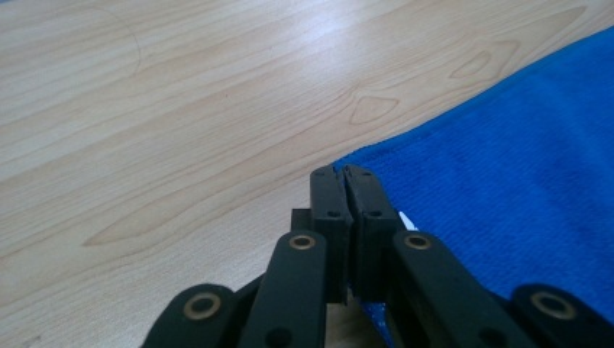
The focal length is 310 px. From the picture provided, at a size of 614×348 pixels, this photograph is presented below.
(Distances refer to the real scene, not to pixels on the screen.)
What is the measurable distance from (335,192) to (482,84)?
134 millimetres

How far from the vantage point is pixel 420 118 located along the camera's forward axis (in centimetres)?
16.1

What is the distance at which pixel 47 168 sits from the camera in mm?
138

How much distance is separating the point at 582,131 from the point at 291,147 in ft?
0.479

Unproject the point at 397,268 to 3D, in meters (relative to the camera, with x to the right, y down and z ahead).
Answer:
(0.020, 0.021, 0.070)

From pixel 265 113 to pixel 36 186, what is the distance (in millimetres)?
105

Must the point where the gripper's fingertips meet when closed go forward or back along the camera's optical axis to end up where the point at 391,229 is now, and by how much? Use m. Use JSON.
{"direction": "back", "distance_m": 0.035}

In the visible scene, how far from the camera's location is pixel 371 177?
0.100 metres

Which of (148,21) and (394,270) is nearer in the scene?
(394,270)

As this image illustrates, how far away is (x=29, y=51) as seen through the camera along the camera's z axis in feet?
0.569

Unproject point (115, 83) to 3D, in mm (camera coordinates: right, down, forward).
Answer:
(-101, -47, 164)

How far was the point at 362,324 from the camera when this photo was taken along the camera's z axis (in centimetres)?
10.7

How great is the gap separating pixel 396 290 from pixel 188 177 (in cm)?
10.1

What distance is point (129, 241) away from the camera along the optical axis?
0.124m

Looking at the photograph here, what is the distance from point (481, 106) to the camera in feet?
0.541

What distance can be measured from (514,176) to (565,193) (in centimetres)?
1.9

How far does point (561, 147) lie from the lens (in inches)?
5.78

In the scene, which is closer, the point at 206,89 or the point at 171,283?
the point at 171,283

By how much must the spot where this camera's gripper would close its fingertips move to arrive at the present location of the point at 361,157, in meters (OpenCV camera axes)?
(0.014, -0.014, 0.027)

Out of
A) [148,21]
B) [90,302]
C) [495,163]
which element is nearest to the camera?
[90,302]

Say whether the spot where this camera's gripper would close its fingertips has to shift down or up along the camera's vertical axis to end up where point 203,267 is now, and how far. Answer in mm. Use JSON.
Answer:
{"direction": "down", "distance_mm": 29}

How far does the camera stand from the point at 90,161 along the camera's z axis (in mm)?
141

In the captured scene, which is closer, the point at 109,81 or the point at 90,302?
the point at 90,302

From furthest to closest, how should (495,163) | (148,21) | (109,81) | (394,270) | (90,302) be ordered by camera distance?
(148,21) > (109,81) > (495,163) > (90,302) > (394,270)

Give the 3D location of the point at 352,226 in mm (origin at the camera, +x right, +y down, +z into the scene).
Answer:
(13, 15, 85)

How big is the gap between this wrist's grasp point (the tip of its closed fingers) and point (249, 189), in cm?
4.3

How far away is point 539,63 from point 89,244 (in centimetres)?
25.0
